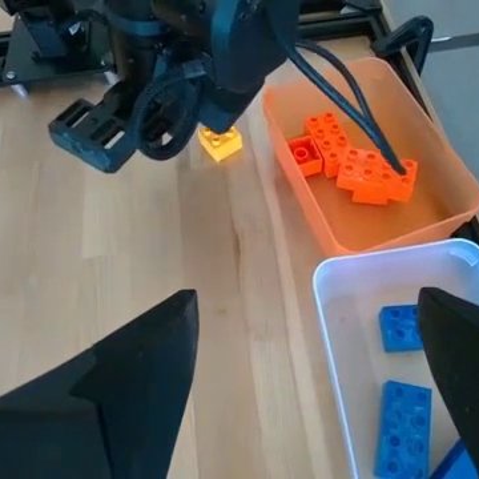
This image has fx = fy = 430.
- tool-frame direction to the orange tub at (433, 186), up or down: down
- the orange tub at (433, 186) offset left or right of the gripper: 13.3 centimetres to the right
